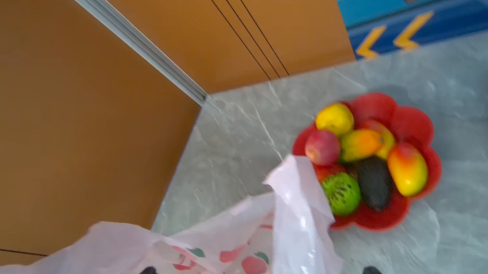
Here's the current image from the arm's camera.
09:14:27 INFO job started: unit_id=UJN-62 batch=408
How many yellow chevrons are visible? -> Two
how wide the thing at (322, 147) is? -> roughly 6.1 cm
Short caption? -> Fruit bowl beside a printed bag
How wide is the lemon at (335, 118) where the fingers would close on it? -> roughly 6.9 cm
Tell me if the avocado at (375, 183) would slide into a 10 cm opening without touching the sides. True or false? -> true
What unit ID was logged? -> The logged unit ID is UJN-62.
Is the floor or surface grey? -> Yes, the surface is grey.
